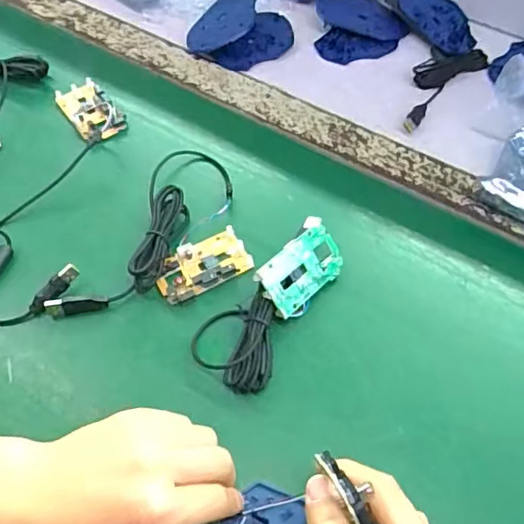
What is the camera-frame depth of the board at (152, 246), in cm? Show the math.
Edges: (196, 151), (60, 318)
Actual size parallel to the image plane ≈ 18.7 cm
Size in pixels = √((196 - 60)² + (318 - 151)²) = 215 px
Focal length ≈ 540 px
Distance = focal length · actual size / size in pixels = 540 · 18.7 / 215 = 47.0 cm
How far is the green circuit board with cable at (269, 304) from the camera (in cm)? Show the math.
Edges: (331, 237), (203, 367)
Actual size parallel to the image plane ≈ 14.2 cm
Size in pixels = √((331 - 203)² + (367 - 237)²) = 182 px
Distance = focal length · actual size / size in pixels = 540 · 14.2 / 182 = 42.1 cm
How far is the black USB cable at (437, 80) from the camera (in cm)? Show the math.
Edges: (403, 127), (486, 55)
Actual size parallel to the image plane ≈ 11.7 cm
Size in pixels = √((486 - 403)² + (127 - 55)²) = 110 px
Distance = focal length · actual size / size in pixels = 540 · 11.7 / 110 = 57.4 cm
